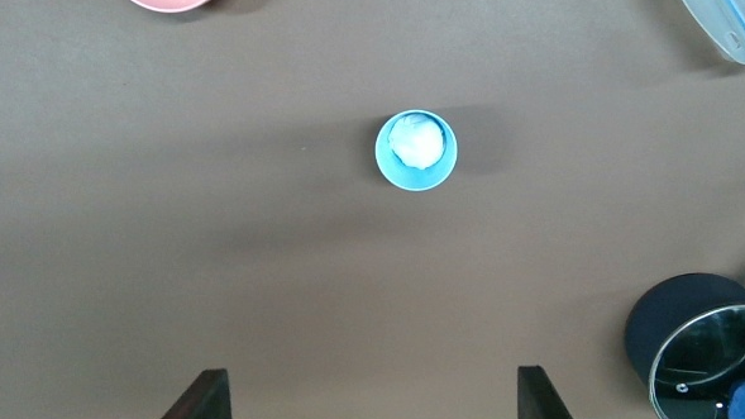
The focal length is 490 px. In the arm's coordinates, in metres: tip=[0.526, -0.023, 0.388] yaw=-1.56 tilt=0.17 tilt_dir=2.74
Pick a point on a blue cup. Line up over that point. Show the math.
Blue cup: at (414, 180)
Going straight down, the gripper lands at: (417, 157)
Error right in the image ~ -0.003 m
Error up in the image ~ -0.022 m
Image right, in the arm's axes = (cos(yaw), sin(yaw)) = (cos(-1.56), sin(-1.56)) = (0.011, -1.000)
Image up, in the arm's axes = (-sin(yaw), cos(yaw)) = (1.000, 0.011)
Move = error right * image right + error up * image up = -0.003 * (0.011, -1.000) + (-0.022) * (1.000, 0.011) = (-0.022, 0.003) m
Target = tip + move = (0.526, -0.023) + (-0.022, 0.003) = (0.504, -0.020) m
Length of the move = sqrt((-0.022)**2 + 0.003**2) = 0.022 m
Lined up to begin with (within 0.02 m)? 0.022 >= 0.02, so no
